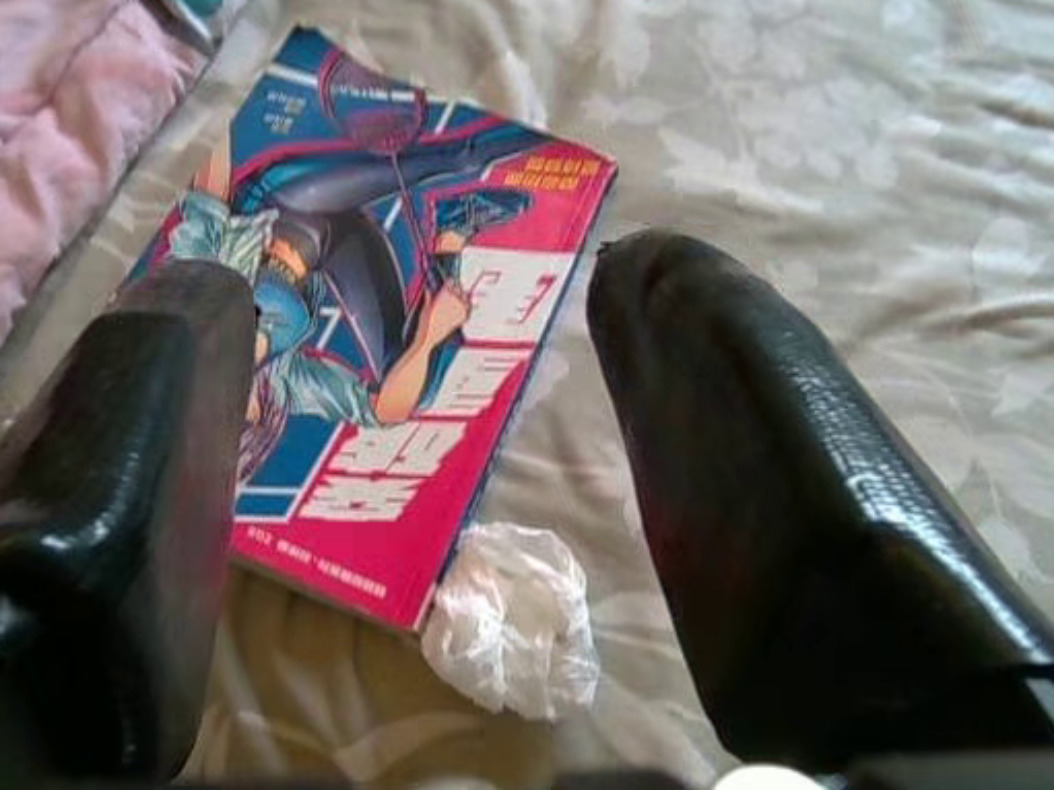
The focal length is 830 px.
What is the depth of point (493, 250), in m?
0.32
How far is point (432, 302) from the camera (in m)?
0.30
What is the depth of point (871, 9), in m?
0.40
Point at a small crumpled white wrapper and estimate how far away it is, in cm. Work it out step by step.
Pixel: (510, 617)
Edge pixels: (497, 710), (540, 529)
Size in pixels = √((540 − 497)² + (710 − 529)²) = 186 px
Real size ≈ 5.6 cm
Distance from the camera = focal length × real size / size in pixels = 830 × 5.6 / 186 = 25.0 cm
